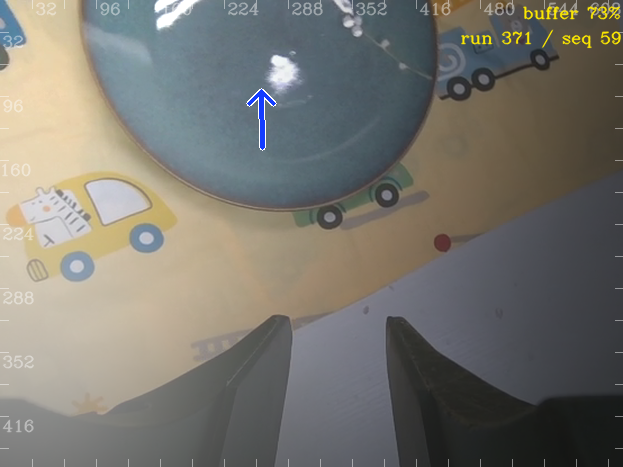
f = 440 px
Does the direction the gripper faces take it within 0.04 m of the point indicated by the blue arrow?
No.
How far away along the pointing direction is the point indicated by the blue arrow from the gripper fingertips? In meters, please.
0.189 m.
